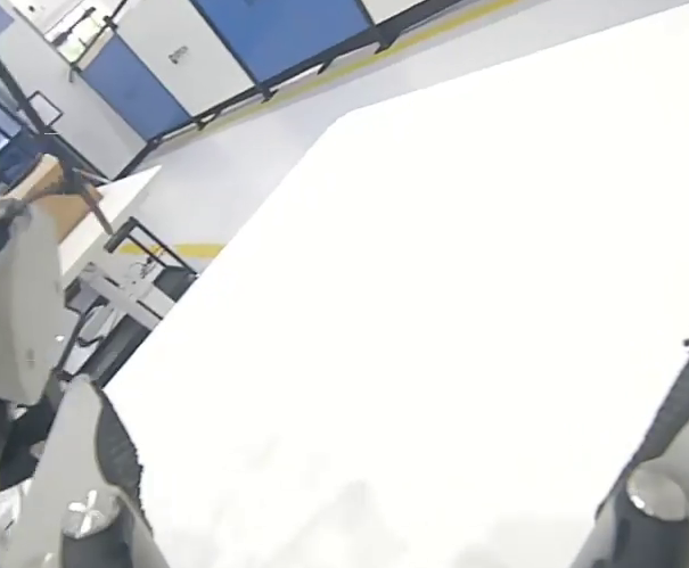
(1) For my depth test, please say which of point (150, 66) and point (532, 330) is the farther object.
Solution: point (150, 66)
(2) How far does point (369, 180) lie from the point of view of this shot?
Solution: 47.7 cm
(3) Give me the depth of point (550, 500).
Solution: 18.6 cm
(4) What's the distance from my viewpoint to point (362, 175)?
Solution: 49.2 cm
(5) Is point (142, 62) farther from the camera than point (351, 401), or is it the other way around?
Solution: point (142, 62)
(6) distance from point (550, 500) to point (369, 180)?
Solution: 34.6 cm
